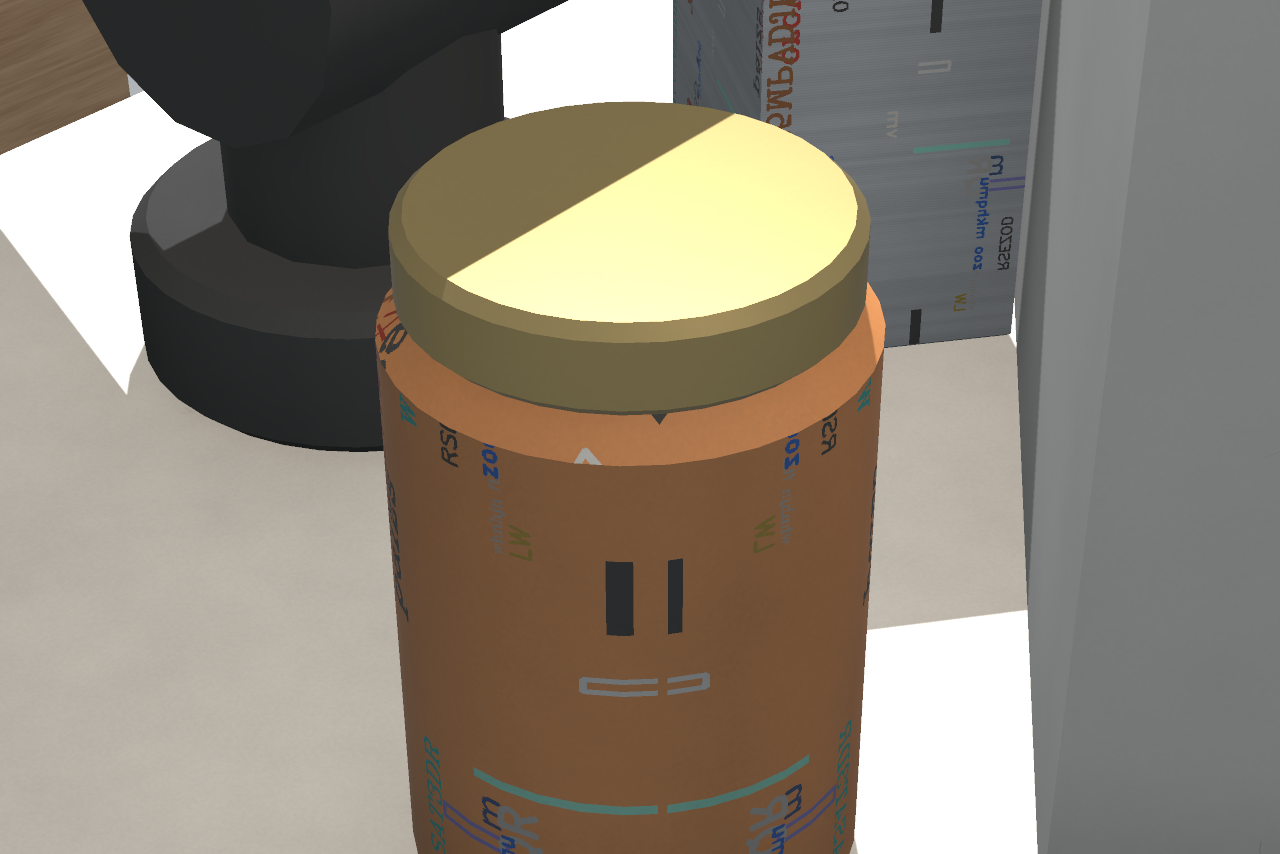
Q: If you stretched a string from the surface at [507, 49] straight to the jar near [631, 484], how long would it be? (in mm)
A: roughly 372 millimetres
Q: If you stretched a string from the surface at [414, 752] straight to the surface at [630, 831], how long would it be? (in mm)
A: roughly 43 millimetres
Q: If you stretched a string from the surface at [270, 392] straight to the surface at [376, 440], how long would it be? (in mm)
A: roughly 24 millimetres
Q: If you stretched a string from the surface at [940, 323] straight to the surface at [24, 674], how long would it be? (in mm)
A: roughly 219 millimetres
